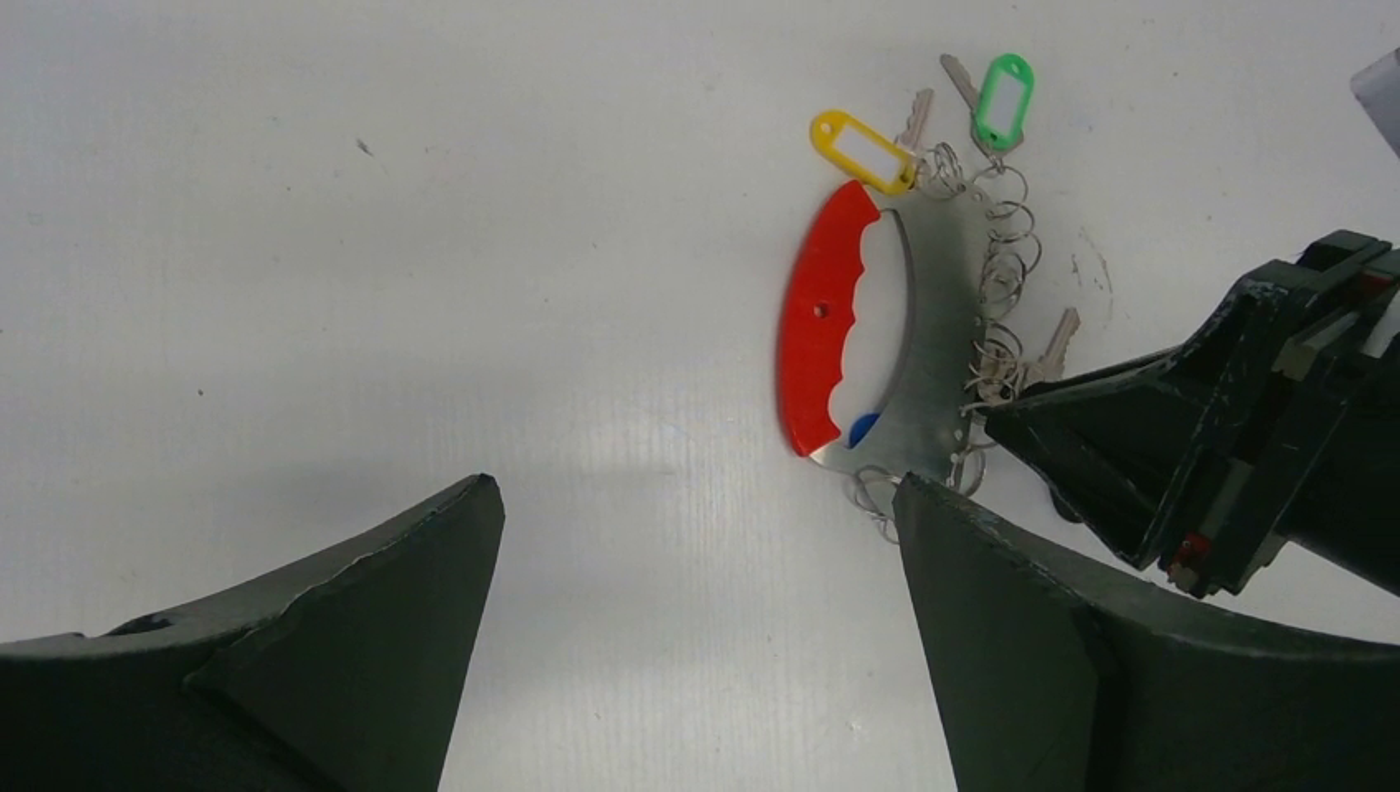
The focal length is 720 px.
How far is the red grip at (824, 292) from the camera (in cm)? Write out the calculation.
True size ≈ 11.4 cm
Endpoints: (796, 450), (844, 184)
Size in pixels = √((844 - 796)² + (450 - 184)²) = 270 px
Distance from the camera = focal length × true size / size in pixels = 720 × 11.4 / 270 = 30.4 cm
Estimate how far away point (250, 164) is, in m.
0.25
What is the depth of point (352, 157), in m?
0.26
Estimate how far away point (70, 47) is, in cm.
24.2
